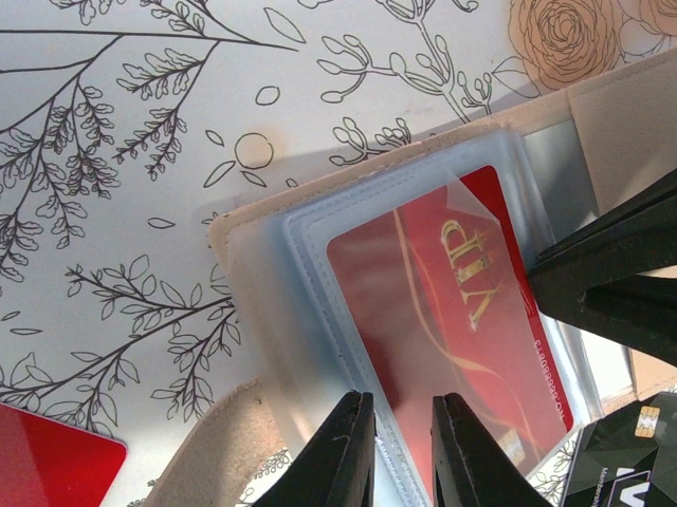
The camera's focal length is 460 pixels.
Q1. If you slide a card upward over the picture from the bottom, which of the red VIP card at pixel 426,263 or the top black card at pixel 636,451 disappears sooner?
A1. the top black card

Q2. In a top-to-bottom list of what's in the photo, would the red VIP card at pixel 426,263 be placed after the top black card at pixel 636,451?
A2. no

Q3. Would the top black card at pixel 636,451 be cut away before the middle if you cropped the photo bit by bit from its right side?
A3. yes

Q4. If the top black card at pixel 636,451 is the target, is a leftward correction in the camera view the wrong move?
A4. yes

